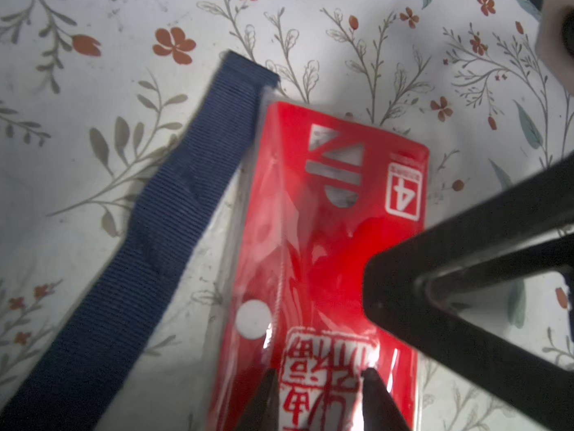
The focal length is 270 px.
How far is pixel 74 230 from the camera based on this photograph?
0.103 meters

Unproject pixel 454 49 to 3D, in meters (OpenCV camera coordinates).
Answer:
(0.102, -0.094, 0.159)

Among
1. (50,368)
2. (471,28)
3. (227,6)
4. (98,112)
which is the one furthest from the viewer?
(471,28)

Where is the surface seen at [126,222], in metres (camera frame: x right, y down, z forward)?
(-0.057, 0.003, 0.107)

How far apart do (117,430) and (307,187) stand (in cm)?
9.8

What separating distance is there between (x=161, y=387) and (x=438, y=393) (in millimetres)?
111

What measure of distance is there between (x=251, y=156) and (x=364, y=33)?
9.3 cm

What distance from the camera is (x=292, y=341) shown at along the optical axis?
9.8 cm

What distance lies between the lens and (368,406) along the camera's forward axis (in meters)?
0.073

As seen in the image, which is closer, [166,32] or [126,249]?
[126,249]

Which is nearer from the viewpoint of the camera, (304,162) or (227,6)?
(304,162)

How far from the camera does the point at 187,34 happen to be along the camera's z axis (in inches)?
5.04

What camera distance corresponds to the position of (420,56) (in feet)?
0.499

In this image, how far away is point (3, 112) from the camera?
10.8cm

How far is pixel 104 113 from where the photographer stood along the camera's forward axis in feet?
0.375

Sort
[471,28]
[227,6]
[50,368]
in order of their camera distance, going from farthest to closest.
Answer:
1. [471,28]
2. [227,6]
3. [50,368]

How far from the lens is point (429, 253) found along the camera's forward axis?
60mm

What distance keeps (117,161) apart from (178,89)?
0.120 feet

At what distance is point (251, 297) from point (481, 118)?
6.28 inches

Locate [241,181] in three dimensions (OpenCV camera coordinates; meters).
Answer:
(-0.018, -0.013, 0.118)

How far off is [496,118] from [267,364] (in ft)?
0.584

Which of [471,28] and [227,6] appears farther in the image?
[471,28]

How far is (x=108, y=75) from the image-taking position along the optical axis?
11.8cm
